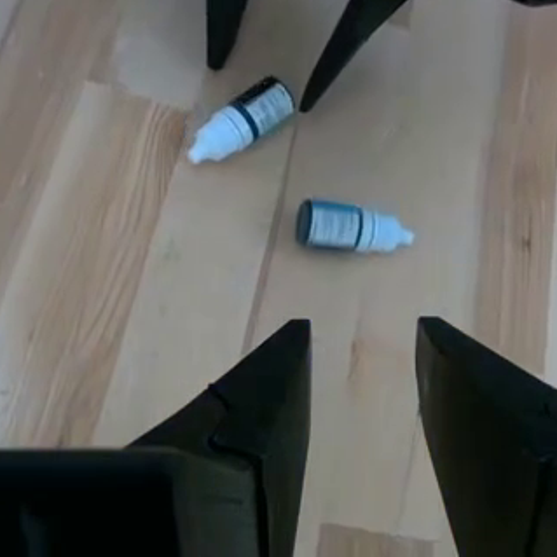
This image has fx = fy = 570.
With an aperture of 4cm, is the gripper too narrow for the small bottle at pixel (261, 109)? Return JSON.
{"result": false}

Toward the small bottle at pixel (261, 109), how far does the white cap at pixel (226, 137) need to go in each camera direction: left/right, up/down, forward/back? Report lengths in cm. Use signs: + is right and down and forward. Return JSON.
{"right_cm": 1.3, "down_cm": -1.3, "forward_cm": 0.6}

